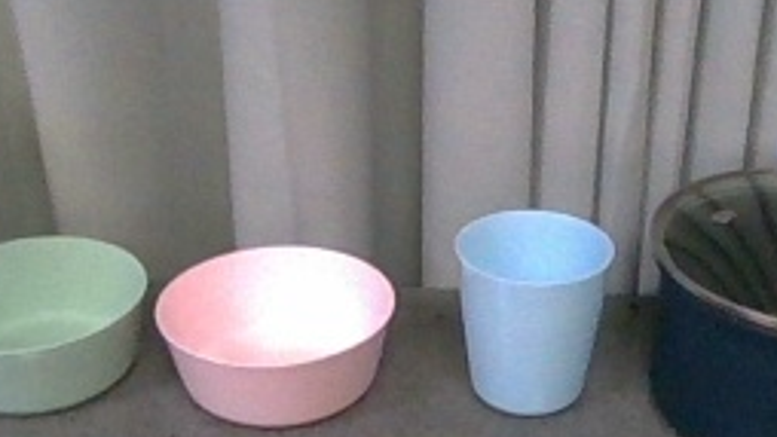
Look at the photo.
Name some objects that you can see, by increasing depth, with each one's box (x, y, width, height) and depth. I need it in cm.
light blue cup: [456, 211, 159, 205], 54.9 cm
pink bowl: [156, 248, 239, 180], 64.2 cm

